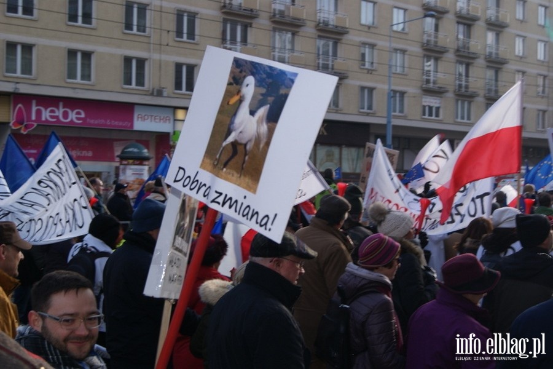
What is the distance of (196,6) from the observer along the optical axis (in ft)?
92.1

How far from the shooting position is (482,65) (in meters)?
39.6

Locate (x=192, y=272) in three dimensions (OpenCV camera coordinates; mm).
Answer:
(-397, 415, 3207)

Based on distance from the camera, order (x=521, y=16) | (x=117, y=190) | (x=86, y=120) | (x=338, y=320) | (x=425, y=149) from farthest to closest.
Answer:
1. (x=521, y=16)
2. (x=86, y=120)
3. (x=425, y=149)
4. (x=117, y=190)
5. (x=338, y=320)

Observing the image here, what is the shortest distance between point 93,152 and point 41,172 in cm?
1997

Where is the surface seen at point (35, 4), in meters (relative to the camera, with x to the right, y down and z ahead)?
(-8.62, -6.44, 24.28)

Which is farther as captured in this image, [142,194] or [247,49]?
[247,49]

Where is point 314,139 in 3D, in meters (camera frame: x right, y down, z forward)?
(0.15, -0.18, 2.69)

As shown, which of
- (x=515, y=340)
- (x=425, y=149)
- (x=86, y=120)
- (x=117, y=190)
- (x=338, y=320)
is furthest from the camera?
(x=86, y=120)

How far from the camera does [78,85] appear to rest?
83.1 ft

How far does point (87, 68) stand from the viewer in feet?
84.2

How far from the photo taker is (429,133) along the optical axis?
3806 cm

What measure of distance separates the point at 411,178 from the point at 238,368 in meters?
9.89

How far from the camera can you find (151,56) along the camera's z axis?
26844 mm

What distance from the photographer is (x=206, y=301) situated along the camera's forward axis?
3.92 meters

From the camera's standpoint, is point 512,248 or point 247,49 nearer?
point 512,248

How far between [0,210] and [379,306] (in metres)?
4.24

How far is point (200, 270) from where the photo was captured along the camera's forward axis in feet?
15.3

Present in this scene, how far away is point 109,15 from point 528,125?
28.2m

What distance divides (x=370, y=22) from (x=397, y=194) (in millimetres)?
27378

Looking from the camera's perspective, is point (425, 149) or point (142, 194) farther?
point (425, 149)

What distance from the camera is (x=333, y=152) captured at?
111 ft

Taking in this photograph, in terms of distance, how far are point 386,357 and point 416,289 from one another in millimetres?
944
